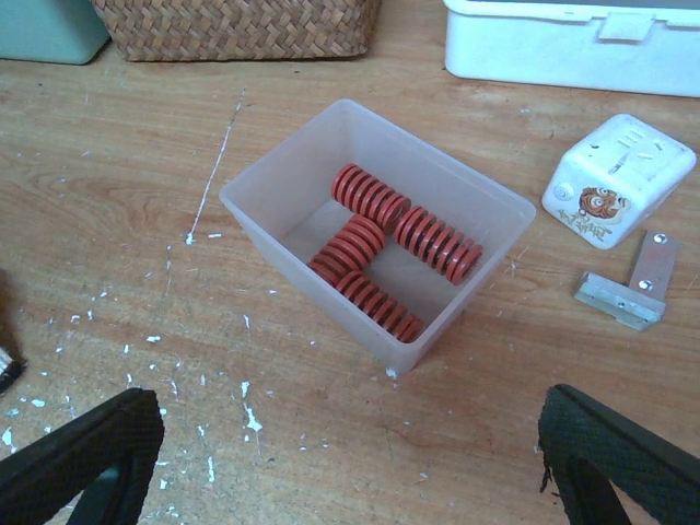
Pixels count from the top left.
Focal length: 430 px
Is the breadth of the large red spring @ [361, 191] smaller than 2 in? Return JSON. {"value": true}
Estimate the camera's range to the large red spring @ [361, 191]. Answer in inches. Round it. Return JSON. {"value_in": 11}
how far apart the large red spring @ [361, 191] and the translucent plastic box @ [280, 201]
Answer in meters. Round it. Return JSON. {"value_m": 0.05}
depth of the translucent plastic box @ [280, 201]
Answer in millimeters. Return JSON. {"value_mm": 284}
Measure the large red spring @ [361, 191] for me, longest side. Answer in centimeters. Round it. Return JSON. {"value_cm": 5}
